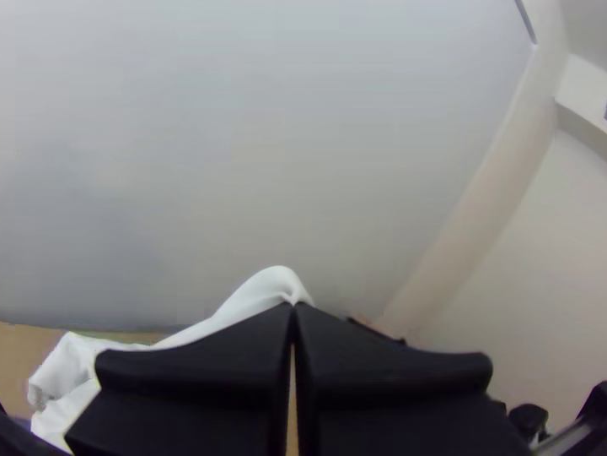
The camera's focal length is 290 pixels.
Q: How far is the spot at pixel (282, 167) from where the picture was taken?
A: ~0.521 m.
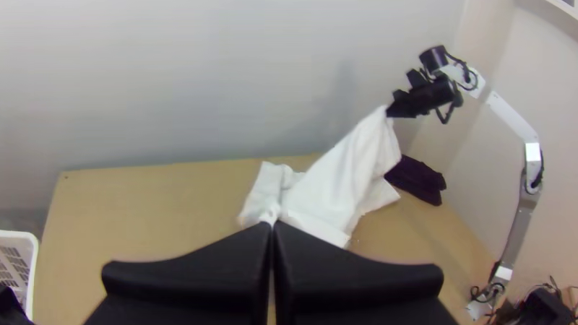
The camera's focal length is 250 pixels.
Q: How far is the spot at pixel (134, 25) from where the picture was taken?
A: ~0.399 m.
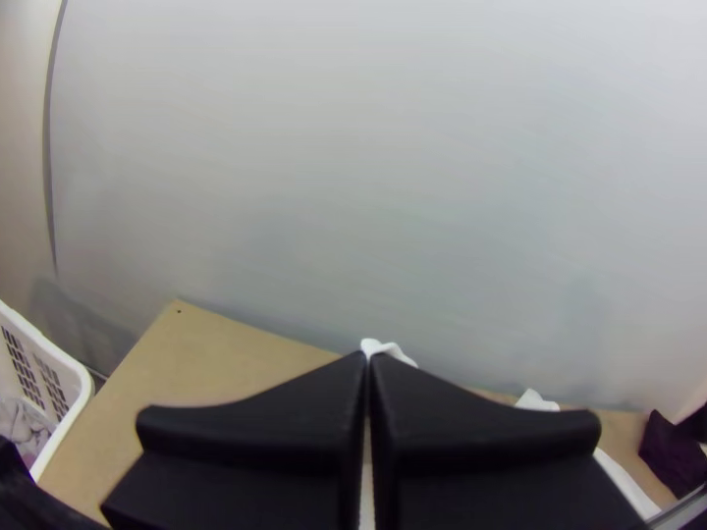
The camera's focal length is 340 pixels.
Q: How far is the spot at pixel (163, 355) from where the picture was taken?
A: ~0.426 m.
